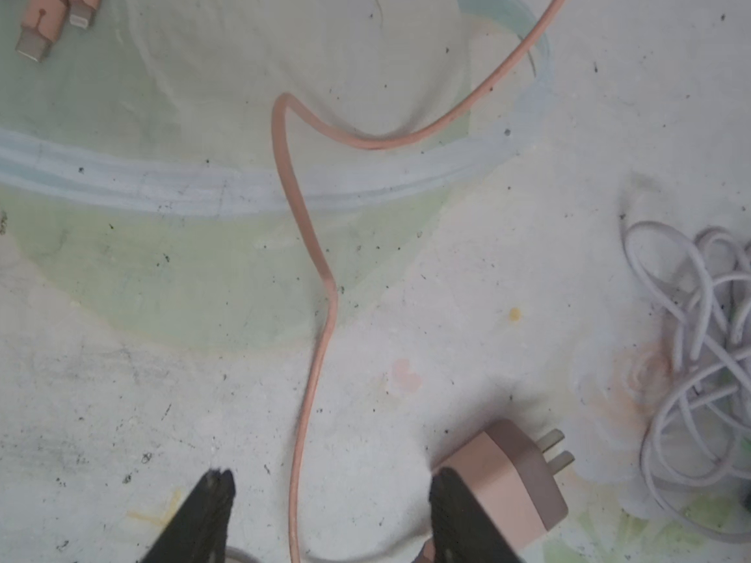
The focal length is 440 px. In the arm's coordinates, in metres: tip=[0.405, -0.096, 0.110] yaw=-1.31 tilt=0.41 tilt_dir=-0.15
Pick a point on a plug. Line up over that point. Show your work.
Plug: pixel (510, 467)
Going straight down, the gripper lands at: (288, 352)
Error right in the image ≈ 0.091 m
Error up in the image ≈ -0.045 m
Image right, in the arm's axes = (cos(yaw), sin(yaw)) = (cos(-1.31), sin(-1.31)) = (0.258, -0.966)
Image up, in the arm's axes = (-sin(yaw), cos(yaw)) = (0.966, 0.258)
Move = error right * image right + error up * image up = 0.091 * (0.258, -0.966) + (-0.045) * (0.966, 0.258) = (-0.020, -0.100) m
Goal = tip + move = (0.405, -0.096) + (-0.020, -0.100) = (0.385, -0.196) m
Length of the move = sqrt((-0.020)^2 + (-0.100)^2) = 0.102 m
Lined up before moving (within 0.02 m)? 0.102 >= 0.02, so no
